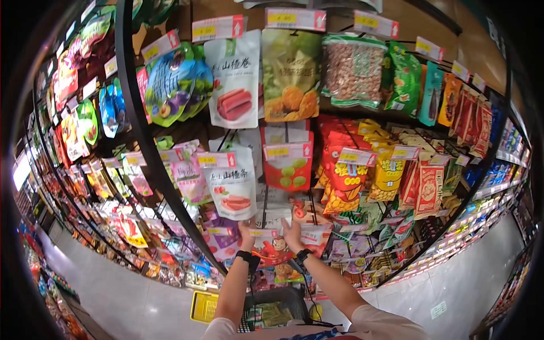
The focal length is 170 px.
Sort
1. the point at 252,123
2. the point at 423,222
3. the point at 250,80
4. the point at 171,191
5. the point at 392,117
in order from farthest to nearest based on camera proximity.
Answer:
the point at 423,222, the point at 392,117, the point at 171,191, the point at 252,123, the point at 250,80

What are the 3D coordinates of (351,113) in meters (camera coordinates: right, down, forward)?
(0.276, -0.247, 0.596)

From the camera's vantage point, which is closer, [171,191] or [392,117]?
[171,191]

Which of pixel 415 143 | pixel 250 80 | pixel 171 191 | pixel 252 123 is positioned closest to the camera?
pixel 250 80

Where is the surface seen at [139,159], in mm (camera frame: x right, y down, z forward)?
(-397, -53, 374)

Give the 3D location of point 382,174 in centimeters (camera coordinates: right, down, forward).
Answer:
(29.5, -1.0, 43.7)

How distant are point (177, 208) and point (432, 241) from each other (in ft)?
4.313

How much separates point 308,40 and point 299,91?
0.446 feet

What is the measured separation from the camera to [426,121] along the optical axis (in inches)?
14.79

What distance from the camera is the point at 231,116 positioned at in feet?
1.158

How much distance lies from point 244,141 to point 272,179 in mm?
175

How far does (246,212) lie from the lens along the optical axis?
50.6 cm

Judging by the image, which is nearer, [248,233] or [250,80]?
[250,80]

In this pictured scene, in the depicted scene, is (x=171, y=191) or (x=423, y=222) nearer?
(x=171, y=191)

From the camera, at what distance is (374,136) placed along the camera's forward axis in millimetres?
475

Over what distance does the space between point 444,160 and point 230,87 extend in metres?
0.646

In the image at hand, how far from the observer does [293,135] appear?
1.675 feet

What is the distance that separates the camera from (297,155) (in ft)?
1.241

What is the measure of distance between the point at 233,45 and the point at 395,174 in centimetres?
54.4

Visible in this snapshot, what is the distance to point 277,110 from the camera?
387 millimetres

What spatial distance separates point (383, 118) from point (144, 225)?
1.341m

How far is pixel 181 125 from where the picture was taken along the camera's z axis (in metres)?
0.574

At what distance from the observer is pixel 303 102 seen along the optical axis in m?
0.389
